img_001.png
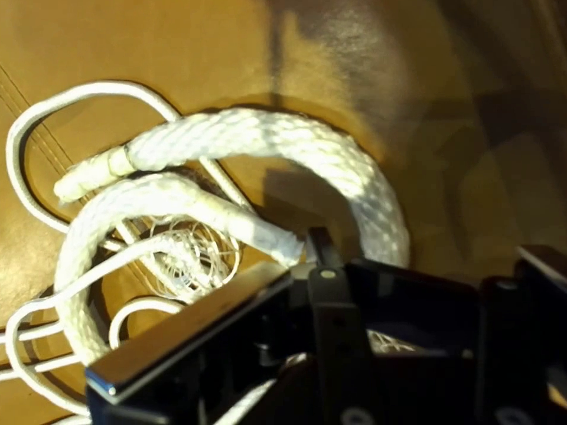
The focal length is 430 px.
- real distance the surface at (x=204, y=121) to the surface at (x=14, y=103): 4.6 inches
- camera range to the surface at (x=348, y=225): 7.8 inches
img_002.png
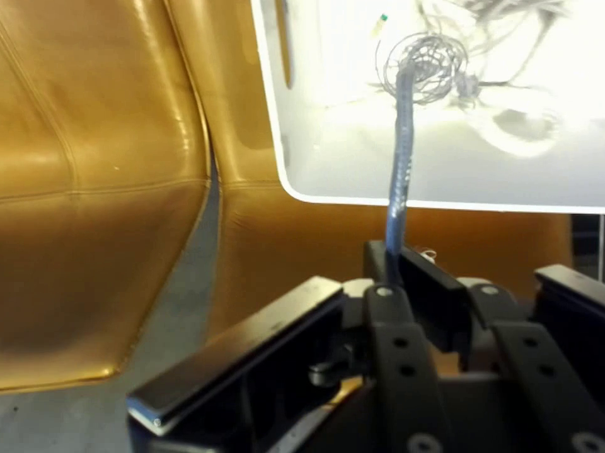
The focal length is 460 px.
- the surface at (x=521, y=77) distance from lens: 18.0 inches
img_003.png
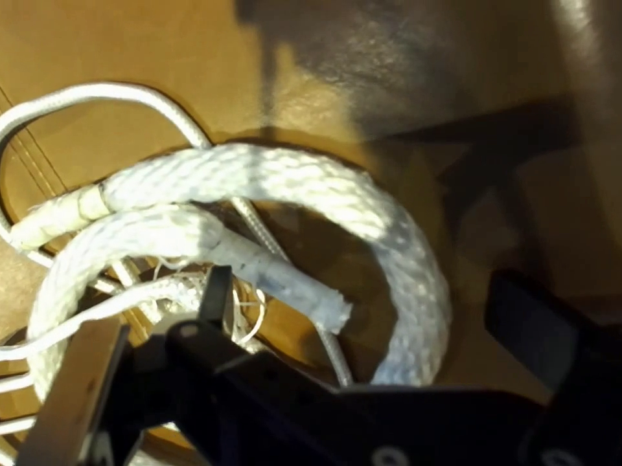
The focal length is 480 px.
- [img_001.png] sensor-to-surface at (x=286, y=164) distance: 7.7 inches
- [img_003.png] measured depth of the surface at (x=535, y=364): 5.5 inches
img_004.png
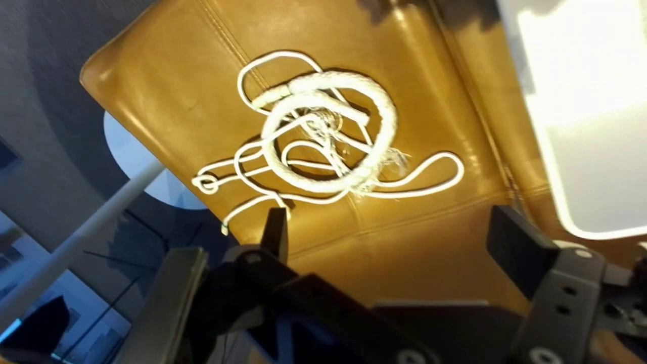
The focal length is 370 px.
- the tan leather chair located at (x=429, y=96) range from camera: 16.6 inches
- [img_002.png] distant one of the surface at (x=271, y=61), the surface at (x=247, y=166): the surface at (x=247, y=166)
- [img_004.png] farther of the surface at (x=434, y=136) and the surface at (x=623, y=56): the surface at (x=434, y=136)
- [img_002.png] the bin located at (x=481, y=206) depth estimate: 15.9 inches
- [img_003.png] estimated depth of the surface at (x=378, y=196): 6.4 inches
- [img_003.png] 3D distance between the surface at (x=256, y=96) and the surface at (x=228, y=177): 1.2 inches
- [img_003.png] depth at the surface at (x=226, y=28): 6.4 inches
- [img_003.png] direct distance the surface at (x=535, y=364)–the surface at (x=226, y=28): 5.7 inches
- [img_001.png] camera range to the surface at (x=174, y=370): 3.6 inches
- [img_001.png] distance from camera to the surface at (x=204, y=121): 7.4 inches
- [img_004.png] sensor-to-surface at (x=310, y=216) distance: 22.5 inches
